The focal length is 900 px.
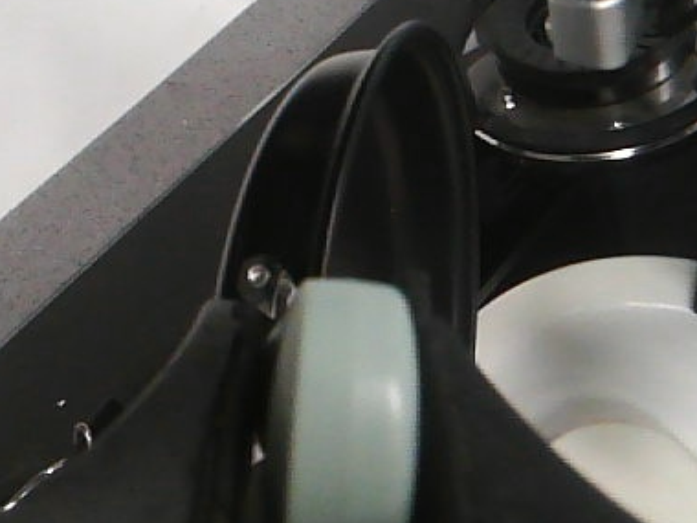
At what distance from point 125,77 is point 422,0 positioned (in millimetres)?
218

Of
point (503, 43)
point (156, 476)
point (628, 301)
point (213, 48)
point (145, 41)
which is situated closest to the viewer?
point (156, 476)

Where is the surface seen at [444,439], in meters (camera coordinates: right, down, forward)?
(0.009, 0.017, 0.089)

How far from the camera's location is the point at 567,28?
0.823 feet

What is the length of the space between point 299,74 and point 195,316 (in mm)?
202

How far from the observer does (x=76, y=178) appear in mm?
626

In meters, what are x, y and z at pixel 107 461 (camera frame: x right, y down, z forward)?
(-0.022, 0.018, 0.083)

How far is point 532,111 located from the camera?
50.2 cm

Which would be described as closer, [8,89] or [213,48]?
[8,89]

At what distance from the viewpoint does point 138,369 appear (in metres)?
0.496

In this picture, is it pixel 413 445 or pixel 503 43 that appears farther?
pixel 503 43

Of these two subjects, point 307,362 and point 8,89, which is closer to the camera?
point 307,362

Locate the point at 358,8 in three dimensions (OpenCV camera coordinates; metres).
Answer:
(0.008, -0.186, 0.646)

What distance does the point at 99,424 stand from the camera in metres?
0.478

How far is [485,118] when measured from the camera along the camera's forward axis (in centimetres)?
51.1

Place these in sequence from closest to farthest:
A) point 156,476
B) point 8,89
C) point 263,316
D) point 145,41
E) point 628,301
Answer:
1. point 156,476
2. point 263,316
3. point 628,301
4. point 8,89
5. point 145,41

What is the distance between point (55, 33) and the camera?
0.576 m

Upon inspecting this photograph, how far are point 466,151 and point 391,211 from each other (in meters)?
0.036

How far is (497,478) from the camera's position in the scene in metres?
0.082

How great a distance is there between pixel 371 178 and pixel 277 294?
0.096 meters

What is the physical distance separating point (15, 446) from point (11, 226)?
0.181 meters

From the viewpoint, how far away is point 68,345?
0.523 metres

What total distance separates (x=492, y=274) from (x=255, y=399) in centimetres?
35.6
